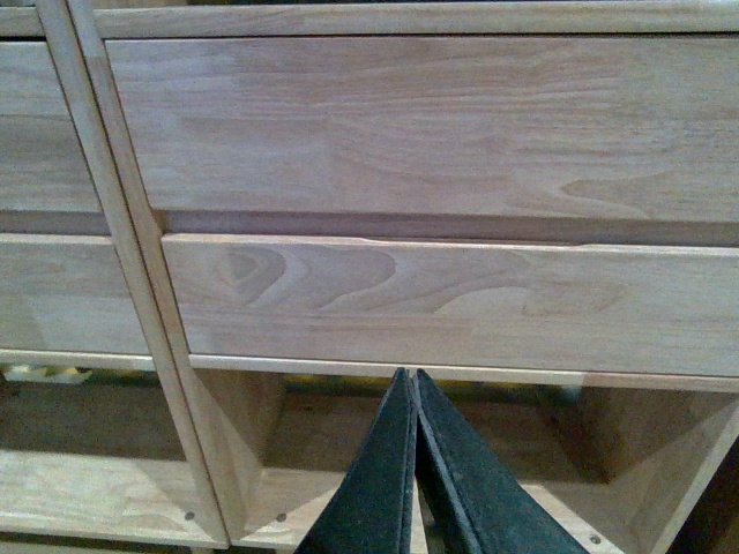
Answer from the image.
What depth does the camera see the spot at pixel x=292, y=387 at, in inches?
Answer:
34.9 in
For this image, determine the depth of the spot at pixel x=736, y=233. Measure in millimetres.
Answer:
369 mm
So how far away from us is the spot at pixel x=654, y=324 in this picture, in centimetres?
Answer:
41.4 cm
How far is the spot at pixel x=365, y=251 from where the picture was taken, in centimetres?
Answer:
39.2 cm
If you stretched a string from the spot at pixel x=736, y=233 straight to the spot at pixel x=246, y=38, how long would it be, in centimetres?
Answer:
40.6 cm
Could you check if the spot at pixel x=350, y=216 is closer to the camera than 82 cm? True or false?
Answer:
True
